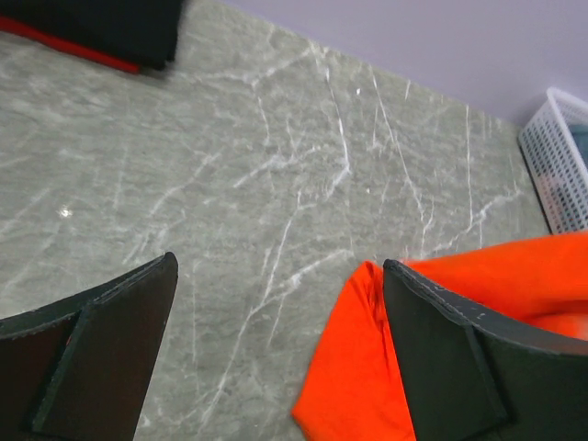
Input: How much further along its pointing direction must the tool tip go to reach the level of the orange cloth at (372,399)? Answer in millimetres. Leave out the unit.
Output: 16
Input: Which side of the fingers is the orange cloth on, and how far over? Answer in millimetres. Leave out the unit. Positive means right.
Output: 89
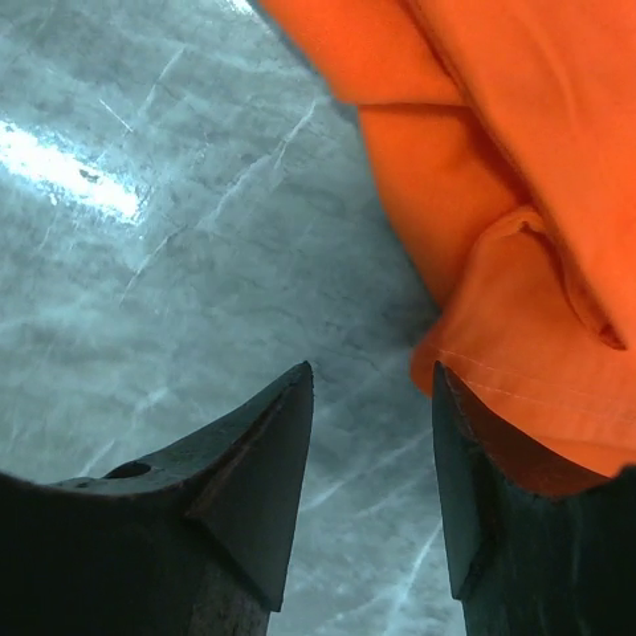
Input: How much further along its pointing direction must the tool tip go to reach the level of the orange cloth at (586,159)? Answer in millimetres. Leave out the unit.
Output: 38
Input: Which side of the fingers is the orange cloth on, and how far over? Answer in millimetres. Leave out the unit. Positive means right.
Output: 57
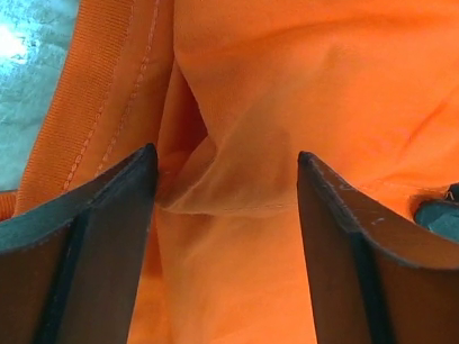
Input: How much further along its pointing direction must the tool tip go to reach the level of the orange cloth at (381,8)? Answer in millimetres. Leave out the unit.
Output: 54
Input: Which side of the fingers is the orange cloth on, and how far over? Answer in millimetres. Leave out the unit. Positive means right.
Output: 57
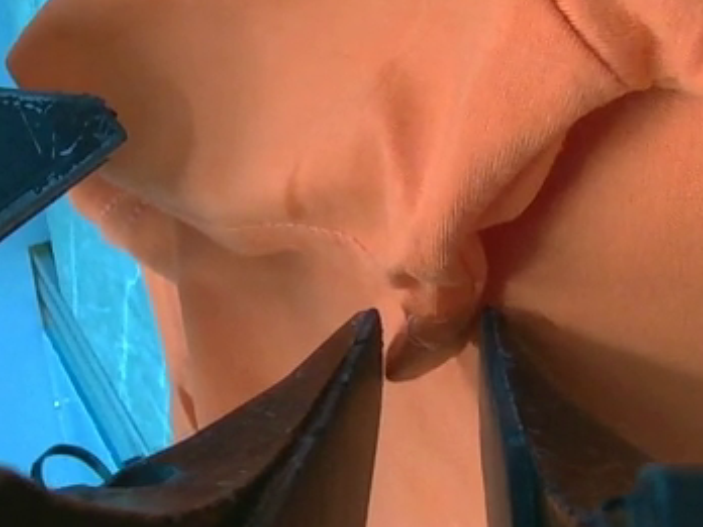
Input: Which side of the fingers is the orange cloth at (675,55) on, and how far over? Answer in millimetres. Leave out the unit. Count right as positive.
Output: 31
